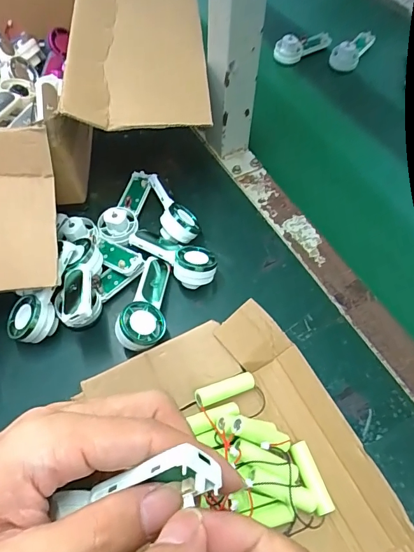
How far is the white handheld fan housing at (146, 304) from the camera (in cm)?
36.7
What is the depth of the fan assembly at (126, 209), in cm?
42.8
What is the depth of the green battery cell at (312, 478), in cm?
29.8
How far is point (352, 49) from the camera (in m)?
0.558
